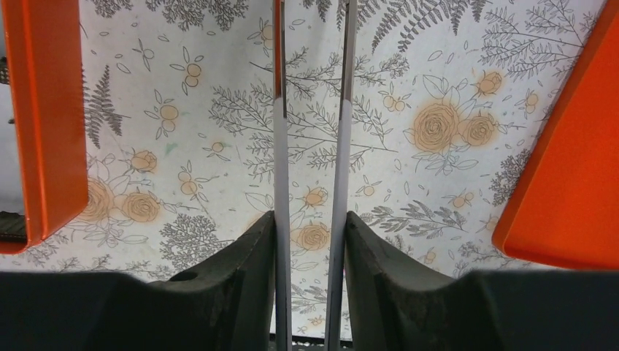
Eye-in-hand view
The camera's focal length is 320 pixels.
[request] Along the tool's pointing axis, how far past the tip is the orange box @ (x=558, y=228) in centimeters?
[reply] 8
[request] How far is the orange box @ (x=558, y=228) laterally from where the fingertips are in centimeters? Use signs: + is right.
[reply] 25
